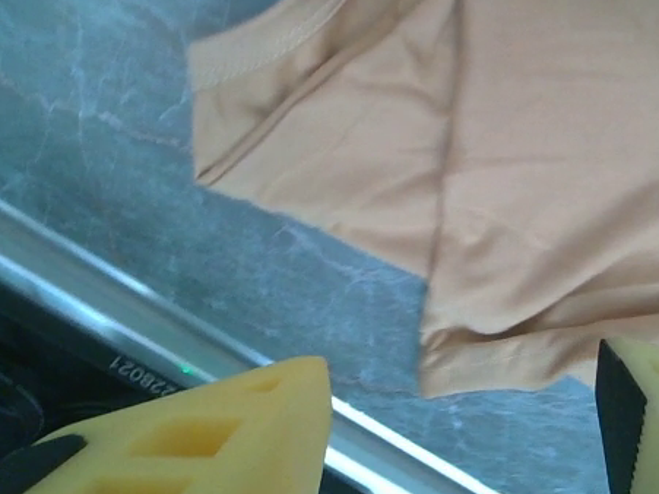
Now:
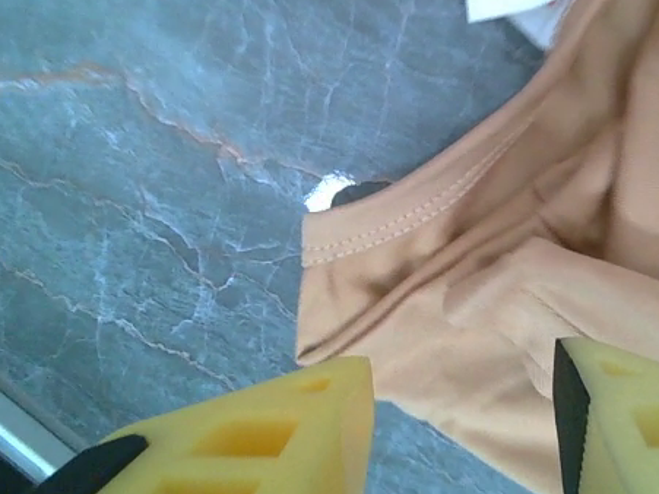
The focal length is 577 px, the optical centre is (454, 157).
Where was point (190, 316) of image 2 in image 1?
[178, 101]
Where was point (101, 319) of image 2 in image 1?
[82, 115]
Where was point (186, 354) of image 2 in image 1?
[175, 141]
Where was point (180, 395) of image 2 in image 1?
[171, 184]
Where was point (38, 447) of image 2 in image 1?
[27, 257]
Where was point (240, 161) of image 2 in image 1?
out of view
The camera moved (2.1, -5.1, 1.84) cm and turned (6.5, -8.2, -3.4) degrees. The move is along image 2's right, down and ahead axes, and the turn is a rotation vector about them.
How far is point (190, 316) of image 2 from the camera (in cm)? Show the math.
Same point in image 1: (178, 101)
Lens distortion: small
Without the rotation = (178, 101) rotated by (-6.5, 8.2, 3.4) degrees = (276, 155)
Parallax in y = 155 − 316 = -161 px
Pixels from centre = 155 − 157 = -2 px
Depth = (focal length × move down − pixels from centre × move ahead) ÷ parallax = (577 × (-5.1) − (-2) × 1.84) ÷ (-161) = (-2942.7 − (-3.68)) ÷ (-161) = -2939.02 ÷ (-161) = 18.3 cm
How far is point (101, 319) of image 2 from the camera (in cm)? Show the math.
Same point in image 1: (82, 115)
Lens distortion: small
Without the rotation = (82, 115) rotated by (-6.5, 8.2, 3.4) degrees = (192, 163)
Parallax in y = 163 − 319 = -156 px
Pixels from centre = 163 − 157 = 6 px
Depth = (focal length × move down − pixels from centre × move ahead) ÷ parallax = (577 × (-5.1) − 6 × 1.84) ÷ (-156) = (-2942.7 − 11.04) ÷ (-156) = -2953.74 ÷ (-156) = 18.9 cm
